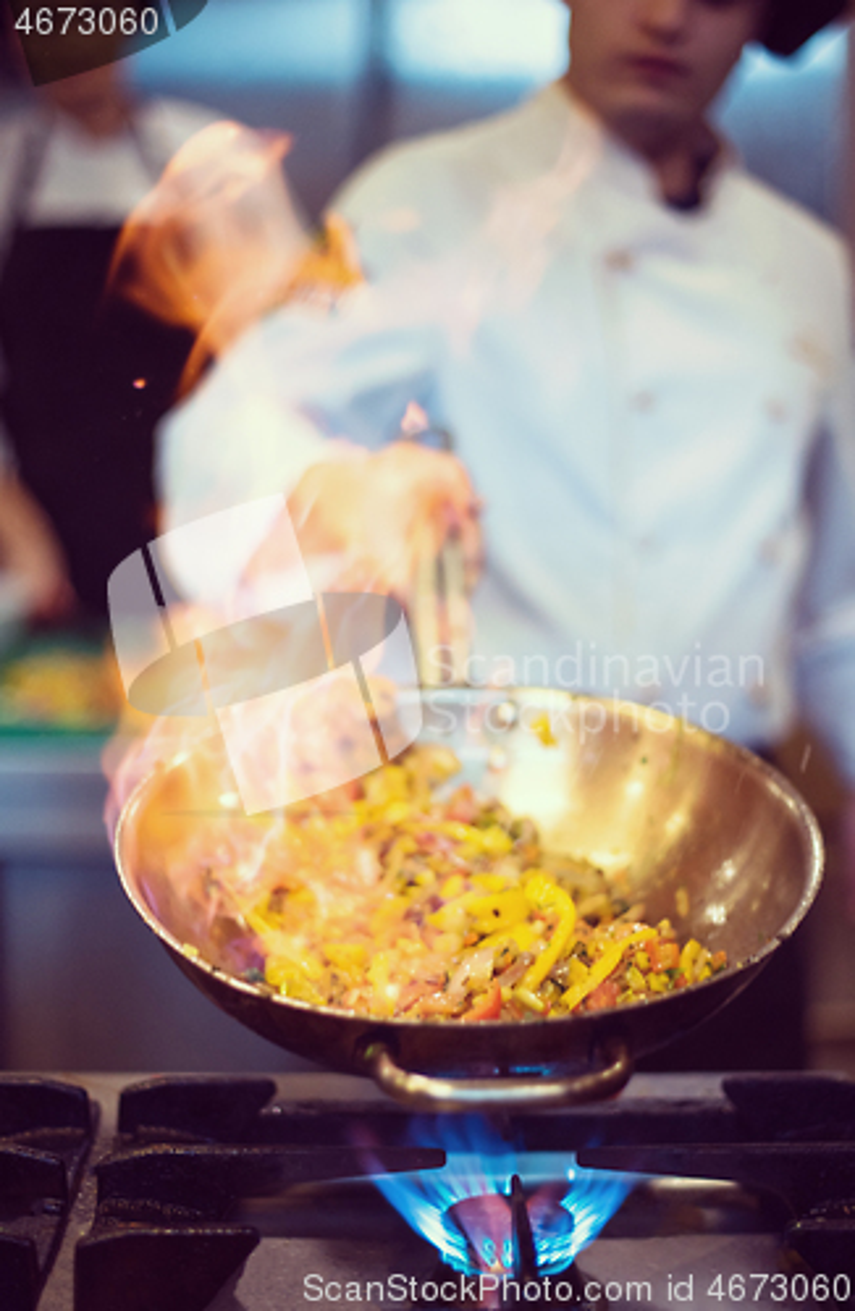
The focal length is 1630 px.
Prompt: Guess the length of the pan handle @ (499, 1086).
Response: 9.3 centimeters

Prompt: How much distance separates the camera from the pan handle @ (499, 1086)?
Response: 61.0 centimeters

